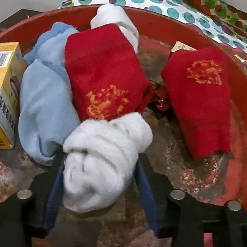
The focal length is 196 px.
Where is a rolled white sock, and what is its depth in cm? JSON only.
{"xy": [100, 165], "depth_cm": 10.0}
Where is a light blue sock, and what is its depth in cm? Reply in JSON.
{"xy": [47, 104], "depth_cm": 12.5}
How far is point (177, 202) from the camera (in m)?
0.07
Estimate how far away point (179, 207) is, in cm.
6.6
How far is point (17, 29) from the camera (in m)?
0.21
